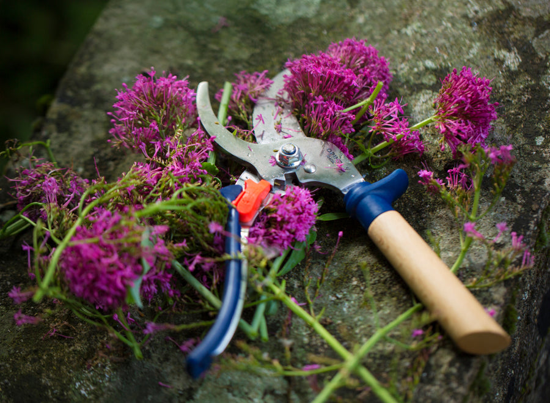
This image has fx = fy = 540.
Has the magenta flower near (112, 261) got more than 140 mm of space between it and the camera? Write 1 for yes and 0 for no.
1
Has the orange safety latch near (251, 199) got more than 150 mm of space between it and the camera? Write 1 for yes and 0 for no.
1
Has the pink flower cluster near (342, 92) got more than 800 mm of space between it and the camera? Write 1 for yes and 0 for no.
0
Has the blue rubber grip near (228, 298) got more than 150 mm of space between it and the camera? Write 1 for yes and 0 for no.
1
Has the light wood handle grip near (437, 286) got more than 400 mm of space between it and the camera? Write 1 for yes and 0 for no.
0
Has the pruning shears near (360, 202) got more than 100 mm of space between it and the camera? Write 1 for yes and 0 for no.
1
